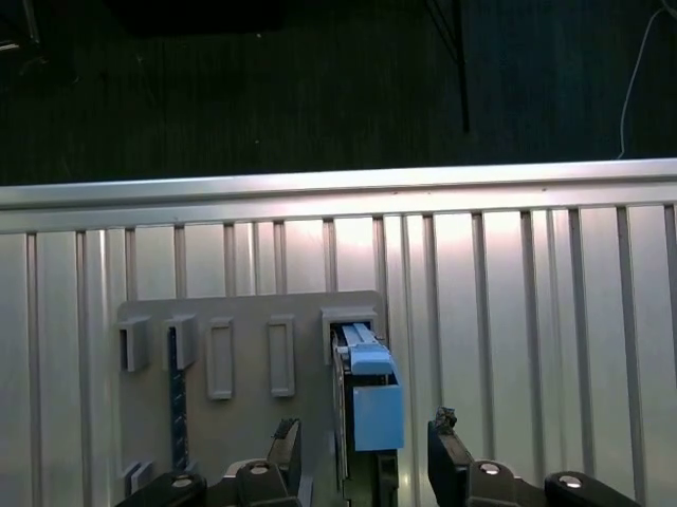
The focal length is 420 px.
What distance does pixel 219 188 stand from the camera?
332mm

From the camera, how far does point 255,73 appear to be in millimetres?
1153

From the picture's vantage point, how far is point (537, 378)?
33.3 cm

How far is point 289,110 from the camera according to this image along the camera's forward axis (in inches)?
45.25

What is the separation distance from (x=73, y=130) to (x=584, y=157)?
1.426 metres

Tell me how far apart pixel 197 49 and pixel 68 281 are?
103.5 centimetres

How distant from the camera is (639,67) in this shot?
1194 mm

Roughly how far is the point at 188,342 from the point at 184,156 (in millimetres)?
947

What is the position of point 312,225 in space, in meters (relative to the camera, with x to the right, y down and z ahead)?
(-0.021, -0.026, 0.334)

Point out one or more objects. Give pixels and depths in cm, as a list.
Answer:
- disk (365, 386): 17.4 cm

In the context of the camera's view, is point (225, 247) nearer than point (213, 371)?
No

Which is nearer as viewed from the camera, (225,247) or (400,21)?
(225,247)

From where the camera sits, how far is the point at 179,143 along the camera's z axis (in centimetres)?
114.1

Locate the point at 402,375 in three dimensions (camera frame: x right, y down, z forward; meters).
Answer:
(0.050, 0.093, 0.330)

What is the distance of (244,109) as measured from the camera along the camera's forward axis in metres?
1.148

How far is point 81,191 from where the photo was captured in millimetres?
329

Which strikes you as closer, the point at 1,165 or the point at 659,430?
the point at 659,430

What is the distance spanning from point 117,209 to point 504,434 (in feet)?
1.170
